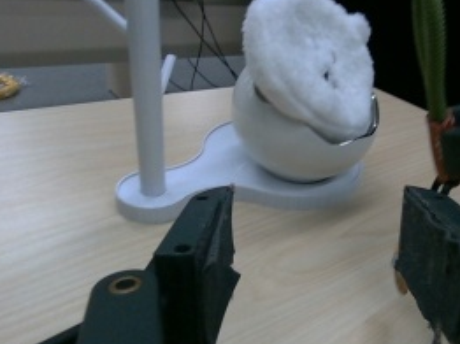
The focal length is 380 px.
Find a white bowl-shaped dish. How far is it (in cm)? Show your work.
Location: (281, 143)
Edge pixels: (233, 116), (368, 148)
Size in the image = √((368 − 233)² + (148 − 116)²) = 139 px
Real size ≈ 12.0 cm
Distance = focal length × real size ÷ size in the image = 380 × 12.0 ÷ 139 = 32.8 cm
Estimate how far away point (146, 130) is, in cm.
27.2
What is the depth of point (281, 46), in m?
0.267
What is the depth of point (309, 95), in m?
0.278
